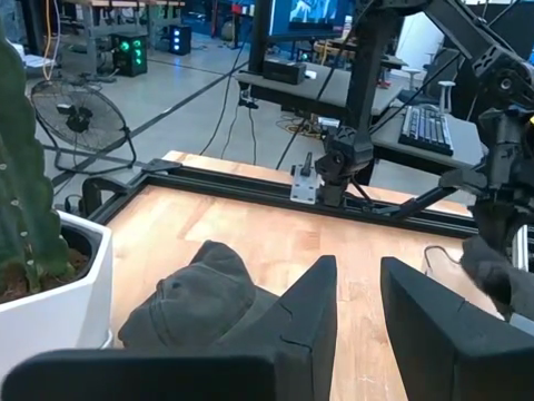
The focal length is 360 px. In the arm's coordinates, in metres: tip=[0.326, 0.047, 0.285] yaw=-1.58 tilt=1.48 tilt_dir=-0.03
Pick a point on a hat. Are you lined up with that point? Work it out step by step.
Hat: at (208, 302)
Spot straight below the gripper: below the image
Offset right in the image ≈ -0.098 m
Offset up in the image ≈ 0.224 m
Image right, in the arm's axes = (cos(yaw), sin(yaw)) = (cos(-1.58), sin(-1.58)) = (-0.009, -1.000)
Image up, in the arm's axes = (-sin(yaw), cos(yaw)) = (1.000, -0.009)
Move = offset right × image right + offset up × image up = -0.098 × (-0.009, -1.000) + 0.224 × (1.000, -0.009) = (0.225, 0.096) m
New position = tip + move = (0.326, 0.047) + (0.225, 0.096) = (0.551, 0.143) m
Length of the move = √(0.225² + 0.096²) = 0.245 m
Lined up (within 0.02 m)? 0.245 ≥ 0.02, so no
